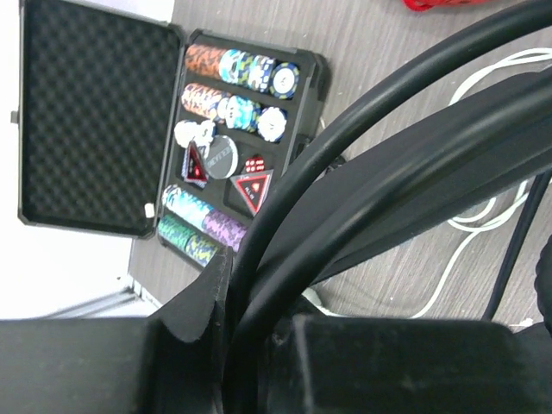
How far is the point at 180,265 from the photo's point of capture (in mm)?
667

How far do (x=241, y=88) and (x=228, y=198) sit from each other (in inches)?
5.78

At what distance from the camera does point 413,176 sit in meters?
0.068

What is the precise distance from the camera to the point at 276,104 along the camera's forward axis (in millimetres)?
440

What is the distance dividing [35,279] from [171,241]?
0.953ft

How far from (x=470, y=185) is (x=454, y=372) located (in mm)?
53

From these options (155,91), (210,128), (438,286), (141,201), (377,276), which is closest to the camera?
(438,286)

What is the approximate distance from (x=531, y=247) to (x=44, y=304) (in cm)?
76.3

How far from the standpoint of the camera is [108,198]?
58.0 cm

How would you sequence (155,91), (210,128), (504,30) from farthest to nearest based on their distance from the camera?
1. (155,91)
2. (210,128)
3. (504,30)

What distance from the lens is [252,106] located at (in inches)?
18.23

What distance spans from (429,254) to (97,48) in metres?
0.498

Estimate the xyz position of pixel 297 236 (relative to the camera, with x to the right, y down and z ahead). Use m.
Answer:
(0.005, 0.008, 0.099)

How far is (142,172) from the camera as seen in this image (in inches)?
22.79

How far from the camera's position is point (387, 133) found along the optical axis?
42.2 centimetres

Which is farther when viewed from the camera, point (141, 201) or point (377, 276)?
point (141, 201)

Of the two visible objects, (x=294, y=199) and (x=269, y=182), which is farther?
(x=269, y=182)

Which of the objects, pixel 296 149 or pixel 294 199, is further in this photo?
pixel 296 149

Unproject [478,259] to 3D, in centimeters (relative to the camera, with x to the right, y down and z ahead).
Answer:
(20.2, 5.2, 38.6)

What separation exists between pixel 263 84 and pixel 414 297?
0.974 feet

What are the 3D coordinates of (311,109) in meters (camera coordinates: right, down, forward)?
(0.041, -0.113, 0.436)

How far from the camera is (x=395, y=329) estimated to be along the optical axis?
0.036 meters

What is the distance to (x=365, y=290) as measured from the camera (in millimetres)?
462
